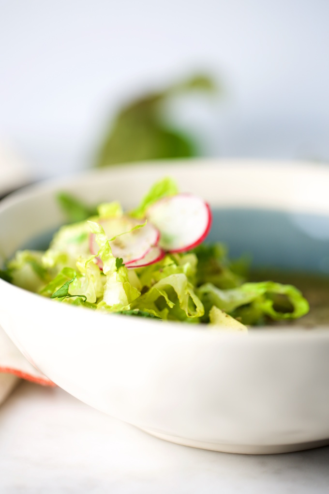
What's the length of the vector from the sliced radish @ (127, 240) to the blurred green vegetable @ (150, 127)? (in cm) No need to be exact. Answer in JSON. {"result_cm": 27}
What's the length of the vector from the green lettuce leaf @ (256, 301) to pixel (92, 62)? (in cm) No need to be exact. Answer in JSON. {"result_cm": 39}
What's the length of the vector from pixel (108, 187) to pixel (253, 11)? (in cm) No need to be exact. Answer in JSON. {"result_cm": 29}
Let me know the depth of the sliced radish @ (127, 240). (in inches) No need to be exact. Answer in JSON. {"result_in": 12}
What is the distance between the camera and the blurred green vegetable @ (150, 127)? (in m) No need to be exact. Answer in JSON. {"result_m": 0.55}
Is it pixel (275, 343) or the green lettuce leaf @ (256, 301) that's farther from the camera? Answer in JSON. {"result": "green lettuce leaf @ (256, 301)"}
